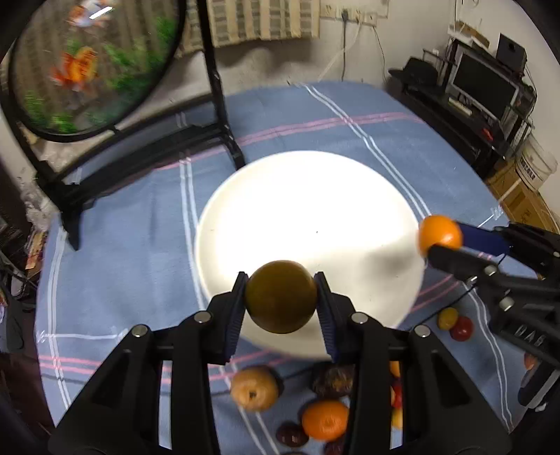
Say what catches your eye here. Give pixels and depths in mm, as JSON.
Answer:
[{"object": "white plate", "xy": [315, 196], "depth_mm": 278}]

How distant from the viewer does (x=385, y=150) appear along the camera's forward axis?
1.062 ft

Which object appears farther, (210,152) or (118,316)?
(210,152)

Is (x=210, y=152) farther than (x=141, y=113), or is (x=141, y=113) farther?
(x=141, y=113)

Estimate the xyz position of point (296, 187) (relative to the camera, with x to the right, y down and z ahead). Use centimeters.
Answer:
(2.2, -4.6, 28.4)

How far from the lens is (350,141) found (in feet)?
1.101

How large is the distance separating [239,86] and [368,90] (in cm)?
63.4

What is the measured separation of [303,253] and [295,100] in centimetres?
34.8

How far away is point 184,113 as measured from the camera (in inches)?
16.76

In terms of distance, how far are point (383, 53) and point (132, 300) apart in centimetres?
141.5

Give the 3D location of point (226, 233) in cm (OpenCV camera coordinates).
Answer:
(-6.2, 1.3, 24.5)

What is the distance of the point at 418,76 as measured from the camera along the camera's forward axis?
2.400 ft

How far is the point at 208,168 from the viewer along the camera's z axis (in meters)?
0.330

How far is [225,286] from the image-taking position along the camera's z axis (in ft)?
0.679

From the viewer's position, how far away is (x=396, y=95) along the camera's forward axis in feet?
3.348

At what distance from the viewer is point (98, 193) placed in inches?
11.25

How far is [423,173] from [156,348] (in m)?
0.395

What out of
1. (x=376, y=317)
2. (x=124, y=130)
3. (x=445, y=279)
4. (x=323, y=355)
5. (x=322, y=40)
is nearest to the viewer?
(x=323, y=355)
